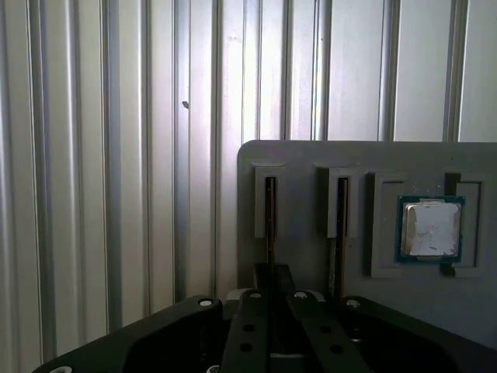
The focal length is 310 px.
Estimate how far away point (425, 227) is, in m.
0.163
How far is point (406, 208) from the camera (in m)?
0.162
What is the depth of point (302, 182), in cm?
16.8
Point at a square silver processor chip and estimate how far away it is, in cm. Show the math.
Pixel: (430, 221)
Endpoints: (429, 258), (432, 200)
Size in pixels = √((432 − 429)² + (258 − 200)²) = 58 px
Real size ≈ 3.2 cm
Distance from the camera = focal length × real size / size in pixels = 310 × 3.2 / 58 = 17.1 cm
